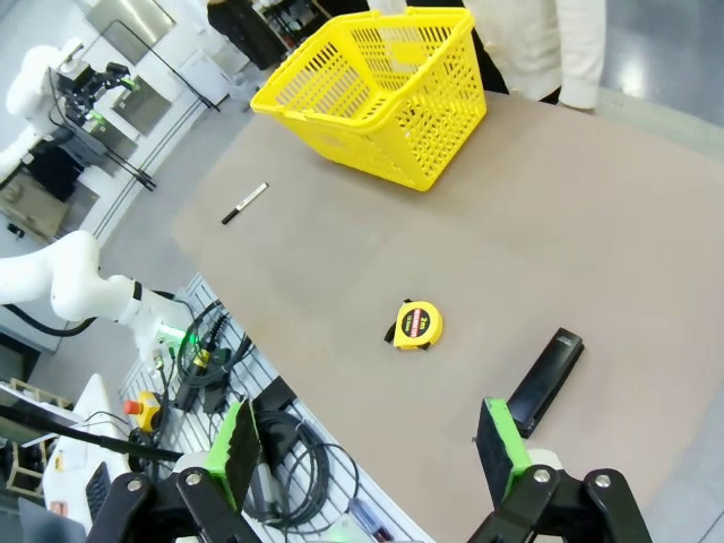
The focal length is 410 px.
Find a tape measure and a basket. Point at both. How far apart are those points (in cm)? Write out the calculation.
Tape measure: pixel (415, 328), depth ≈ 49.9 cm
Basket: pixel (398, 135), depth ≈ 49.7 cm
Difference across the image ≈ 24.4 cm
Depth difference = 49.9 - 49.7 = 0.2 cm
Distance = sqrt(difference across the image^2 + depth difference^2) = sqrt(24.4^2 + 0.2^2) = 24.4 cm
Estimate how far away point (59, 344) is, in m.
3.771
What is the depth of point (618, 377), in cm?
36.7
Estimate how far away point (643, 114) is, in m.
1.426
